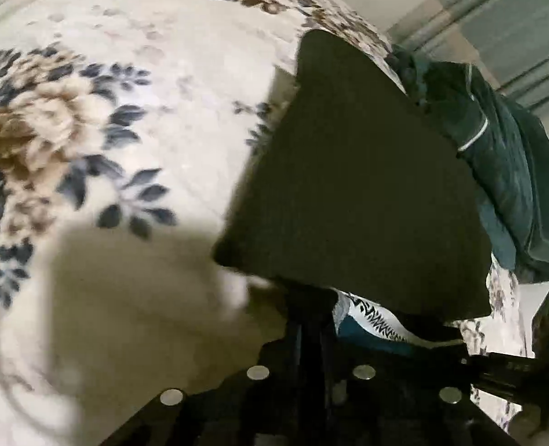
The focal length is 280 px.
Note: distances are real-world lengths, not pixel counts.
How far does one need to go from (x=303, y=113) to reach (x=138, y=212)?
0.437ft

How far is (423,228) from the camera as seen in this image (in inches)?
8.61

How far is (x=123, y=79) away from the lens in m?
0.182

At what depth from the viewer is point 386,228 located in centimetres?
19.8

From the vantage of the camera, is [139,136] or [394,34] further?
[394,34]

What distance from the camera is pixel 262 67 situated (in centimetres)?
29.9

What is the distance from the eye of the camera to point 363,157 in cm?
20.6

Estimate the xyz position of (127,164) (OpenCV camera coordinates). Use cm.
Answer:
(-9.7, -3.9, 16.3)

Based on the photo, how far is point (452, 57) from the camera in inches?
37.14

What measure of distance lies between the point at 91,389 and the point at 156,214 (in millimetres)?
109

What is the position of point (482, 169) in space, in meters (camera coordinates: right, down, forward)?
(0.452, -0.129, 0.482)

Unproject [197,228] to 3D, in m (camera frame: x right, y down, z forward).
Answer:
(-0.050, 0.003, 0.174)

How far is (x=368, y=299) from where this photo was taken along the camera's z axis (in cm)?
17.8

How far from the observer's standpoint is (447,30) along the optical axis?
2.734 feet

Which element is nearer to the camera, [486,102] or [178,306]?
[178,306]

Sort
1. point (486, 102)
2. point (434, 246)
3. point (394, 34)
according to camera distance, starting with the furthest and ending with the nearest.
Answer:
point (394, 34) > point (486, 102) > point (434, 246)

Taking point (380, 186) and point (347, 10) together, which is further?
point (347, 10)

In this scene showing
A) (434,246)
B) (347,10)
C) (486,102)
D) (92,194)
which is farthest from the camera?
(347,10)

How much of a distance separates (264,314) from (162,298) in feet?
0.219

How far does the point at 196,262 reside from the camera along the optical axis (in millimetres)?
165

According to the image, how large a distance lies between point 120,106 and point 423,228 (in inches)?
10.54

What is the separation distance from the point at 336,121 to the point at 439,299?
17.9 centimetres

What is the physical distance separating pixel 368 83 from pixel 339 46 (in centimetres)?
5.2
